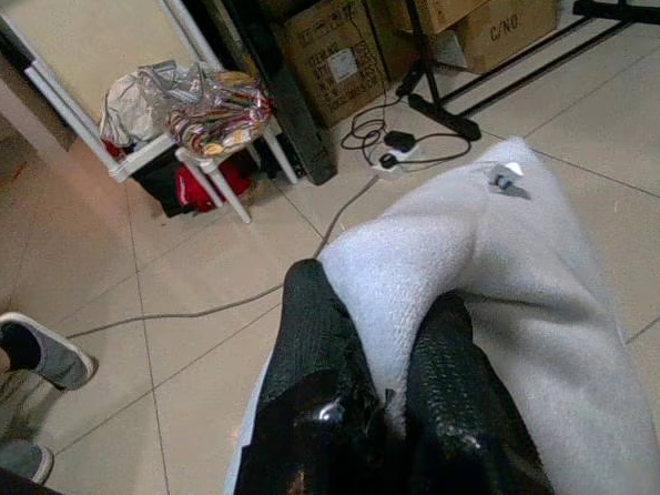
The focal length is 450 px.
Question: What is the distance between the camera and the cardboard box @ x=513, y=24? A rough figure will do. Reply in plain English.
Answer: The cardboard box @ x=513, y=24 appears at a camera distance of 1.4m.

Question: What is the distance between the camera and the spot at pixel x=136, y=383? A rough figure will do. Reply in plain English.
Answer: The spot at pixel x=136, y=383 appears at a camera distance of 1.1m.

Question: What is the distance between the camera and the spot at pixel x=632, y=451? A rough figure will do. Reply in plain English.
Answer: The spot at pixel x=632, y=451 appears at a camera distance of 0.1m.

Question: What is the distance between the camera and the spot at pixel x=369, y=61? A rough figure will do. Reply in plain English.
Answer: The spot at pixel x=369, y=61 appears at a camera distance of 1.5m.

